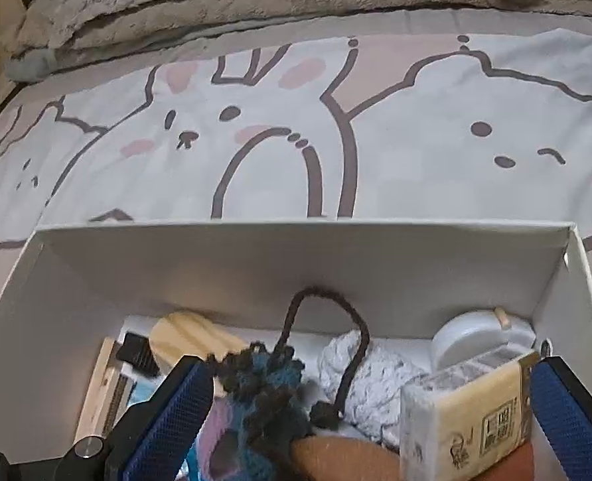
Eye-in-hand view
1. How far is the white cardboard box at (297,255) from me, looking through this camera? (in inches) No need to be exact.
8
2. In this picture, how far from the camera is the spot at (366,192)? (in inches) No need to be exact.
12
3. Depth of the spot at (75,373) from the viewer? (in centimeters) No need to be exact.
26
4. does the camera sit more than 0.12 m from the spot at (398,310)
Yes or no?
yes
